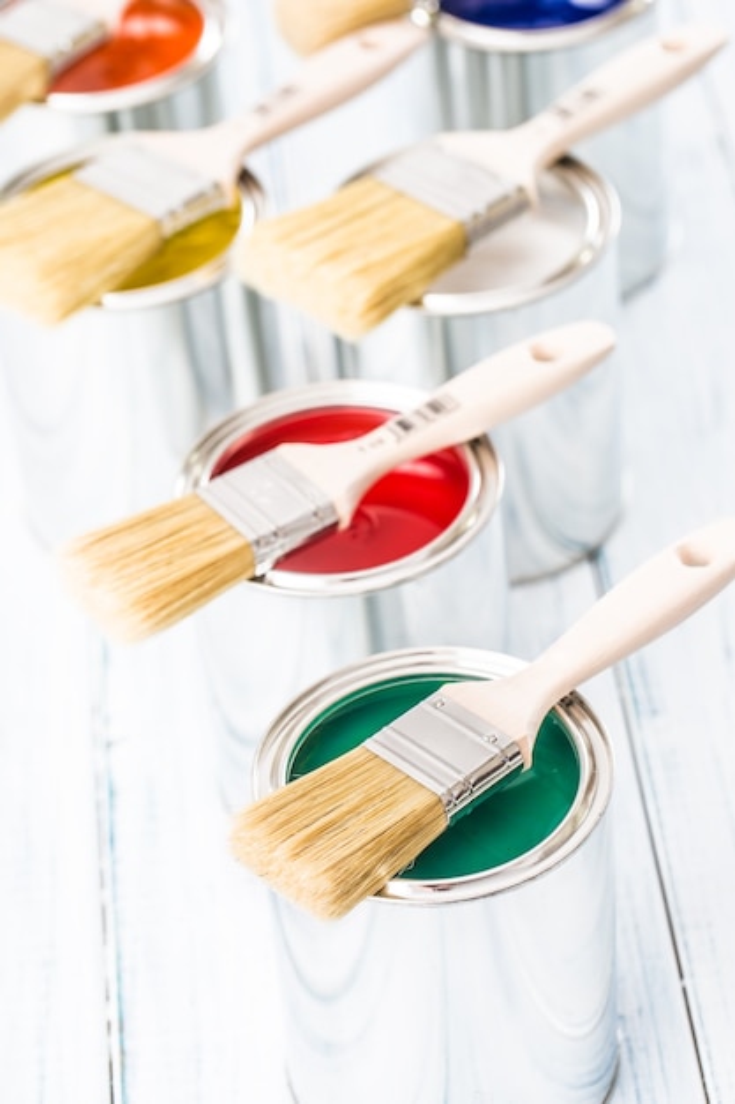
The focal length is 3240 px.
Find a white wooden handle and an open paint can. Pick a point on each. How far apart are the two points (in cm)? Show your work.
White wooden handle: at (455, 410), depth ~ 106.9 cm
Open paint can: at (504, 314), depth ~ 113.0 cm
Offset in the image plane ~ 4.1 cm
Depth offset = 113.0 - 106.9 = 6.1 cm
Straight-line distance = sqrt(offset in the image plane**2 + depth offset**2) = sqrt(4.1**2 + 6.1**2) = 7.3 cm
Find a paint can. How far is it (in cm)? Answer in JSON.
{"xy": [355, 568], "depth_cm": 106.4}
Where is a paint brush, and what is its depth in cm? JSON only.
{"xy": [300, 491], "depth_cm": 104.5}
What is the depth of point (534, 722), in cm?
96.7
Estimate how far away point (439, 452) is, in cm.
110.3
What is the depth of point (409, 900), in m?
0.924
